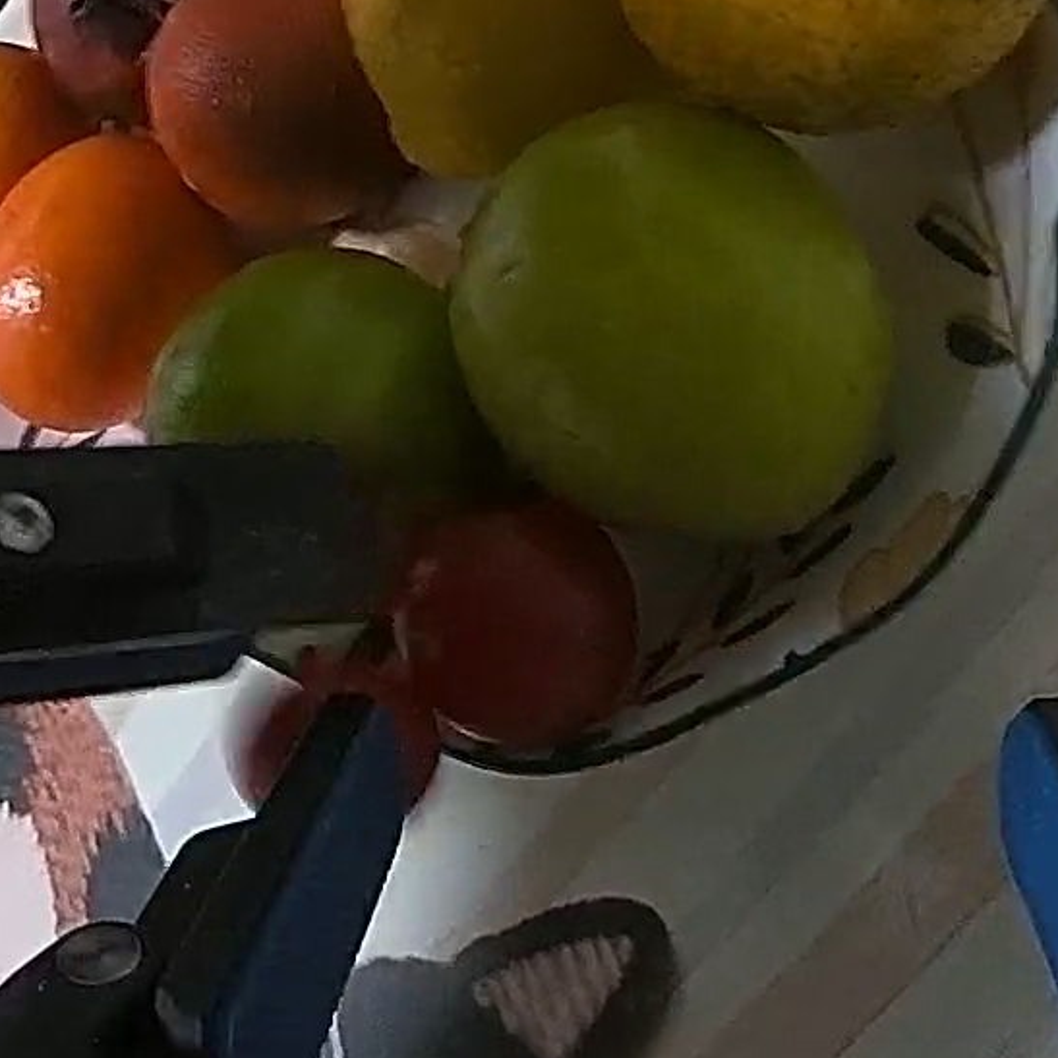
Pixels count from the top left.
spatial distance the small red fruit at x=515, y=619 to the brownish-orange fruit at x=97, y=254 (centimetres) = 12.4
the small red fruit at x=515, y=619 est. width (centimetres) = 3.0
camera-nearest of the small red fruit at x=515, y=619 and the brownish-orange fruit at x=97, y=254 = small red fruit
